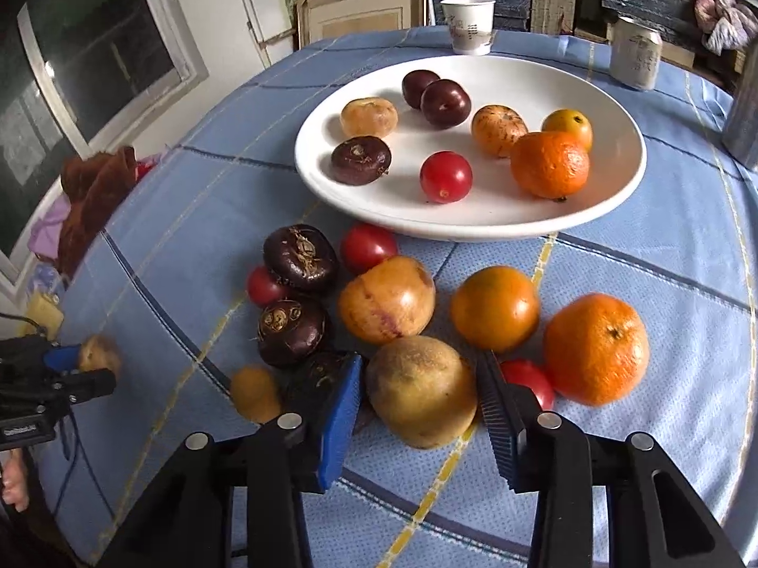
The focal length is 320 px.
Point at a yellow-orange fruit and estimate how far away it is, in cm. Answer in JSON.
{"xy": [387, 299], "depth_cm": 12.7}
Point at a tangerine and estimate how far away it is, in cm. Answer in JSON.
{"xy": [596, 349], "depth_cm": 10.4}
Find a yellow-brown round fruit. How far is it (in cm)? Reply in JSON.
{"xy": [422, 389], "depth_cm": 10.4}
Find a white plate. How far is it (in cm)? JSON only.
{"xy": [604, 204], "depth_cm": 14.0}
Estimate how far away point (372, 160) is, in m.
0.196
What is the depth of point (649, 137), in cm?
23.1
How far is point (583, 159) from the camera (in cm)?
15.4
